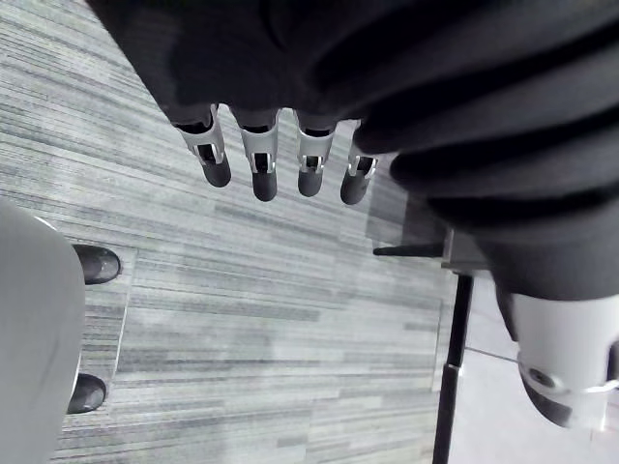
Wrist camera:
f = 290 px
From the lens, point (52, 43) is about 19 inches away.
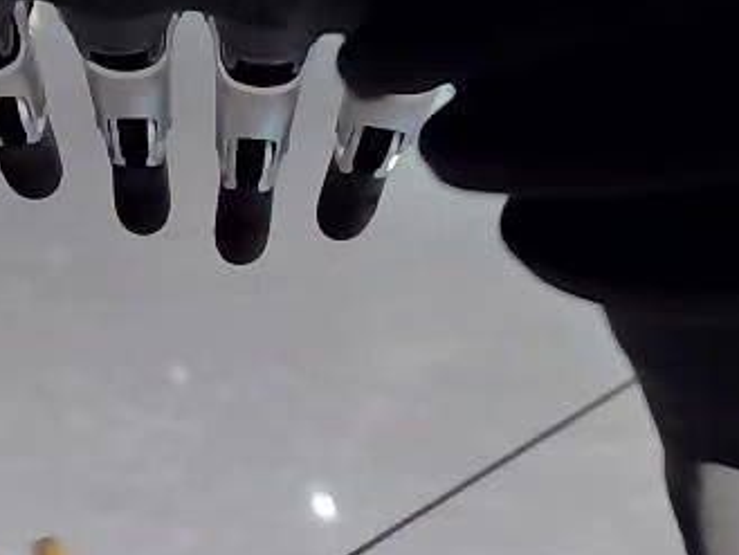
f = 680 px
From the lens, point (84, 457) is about 26 inches away.
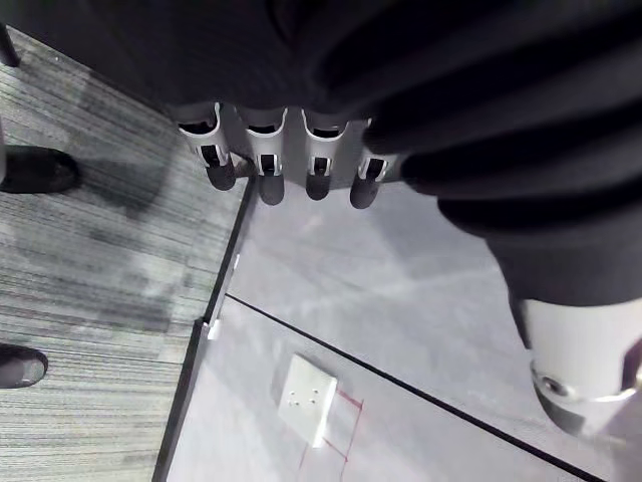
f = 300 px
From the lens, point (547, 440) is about 7 inches away.
